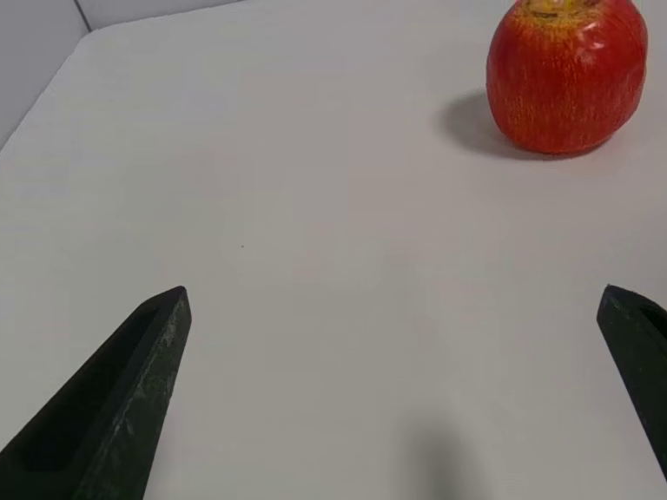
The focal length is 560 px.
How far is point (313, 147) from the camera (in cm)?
34.2
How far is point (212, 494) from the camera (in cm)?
20.0
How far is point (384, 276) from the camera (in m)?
0.259
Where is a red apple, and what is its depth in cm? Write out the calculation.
Location: (566, 57)
Edges: (487, 77), (643, 77)
Apparent size = 643 - 487 = 156 px
Actual size ≈ 7.4 cm
Distance = focal length × actual size / apparent size = 560 × 7.4 / 156 = 26.6 cm
